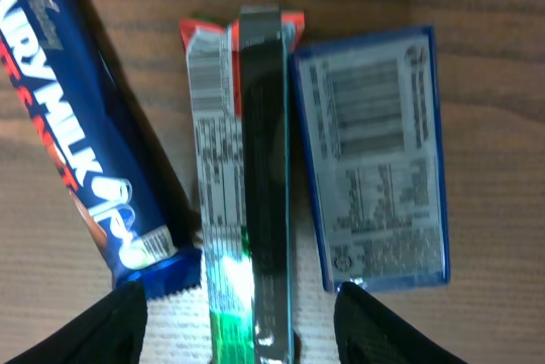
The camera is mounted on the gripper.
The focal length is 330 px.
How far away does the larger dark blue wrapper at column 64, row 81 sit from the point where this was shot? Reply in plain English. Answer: The camera sees the larger dark blue wrapper at column 64, row 81 at a depth of 10.2 cm.
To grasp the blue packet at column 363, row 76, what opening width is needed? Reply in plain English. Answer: The breadth of the blue packet at column 363, row 76 is about 3.8 cm.
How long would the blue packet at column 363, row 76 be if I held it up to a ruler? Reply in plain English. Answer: Along its longest axis, the blue packet at column 363, row 76 measures 7.5 cm.
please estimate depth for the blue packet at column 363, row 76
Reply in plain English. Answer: From the lens, the blue packet at column 363, row 76 is about 9.0 cm away.
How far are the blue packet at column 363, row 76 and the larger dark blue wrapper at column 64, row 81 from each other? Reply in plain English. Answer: distance from the blue packet at column 363, row 76 to the larger dark blue wrapper at column 64, row 81 is roughly 9.0 cm
